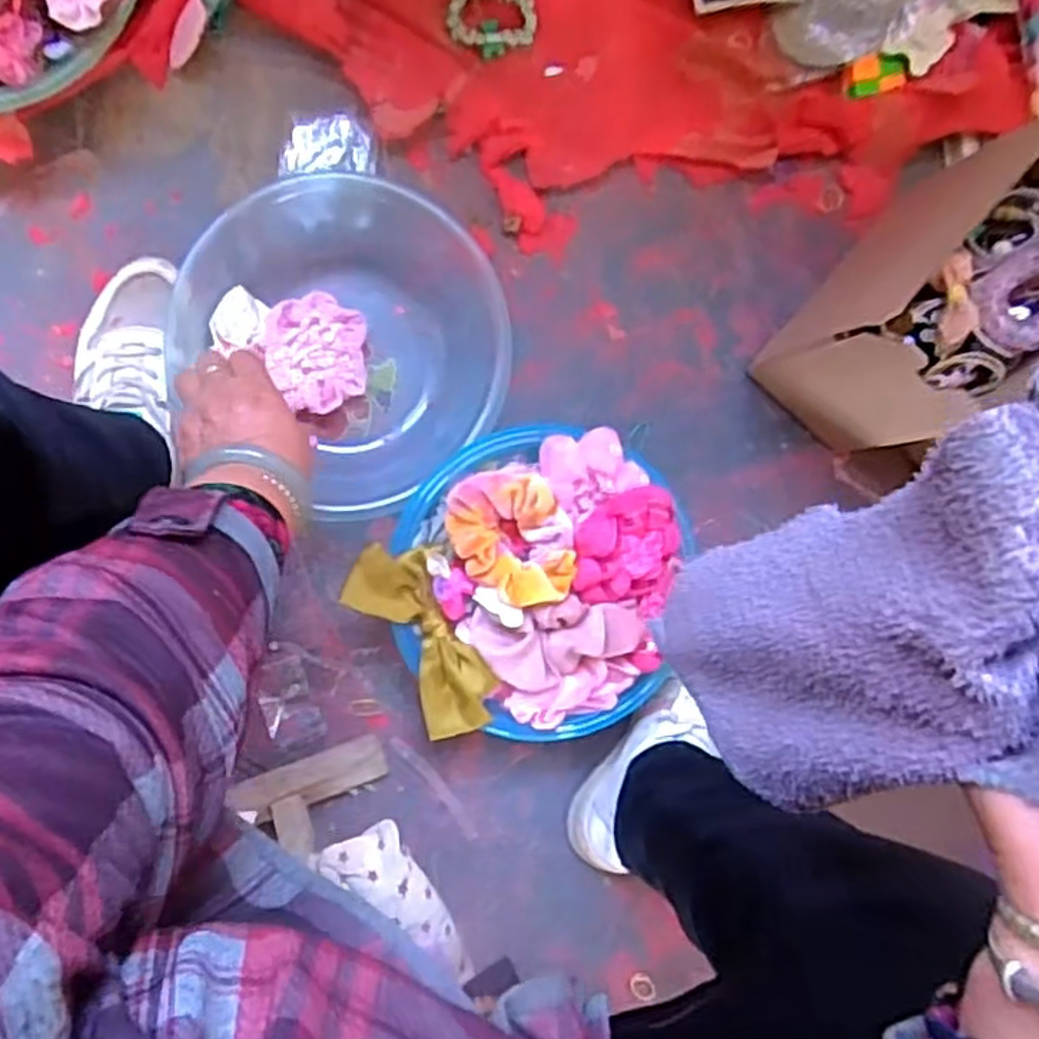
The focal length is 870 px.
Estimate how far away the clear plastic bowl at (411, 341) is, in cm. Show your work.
Edge pixels: (218, 216), (474, 439)
Real size: about 25.5 cm
Apparent size = sqrt((474 - 218)^2 + (439 - 216)^2) = 340 px
Distance from the camera = focal length * real size / apparent size = 870 * 25.5 / 340 = 65.2 cm
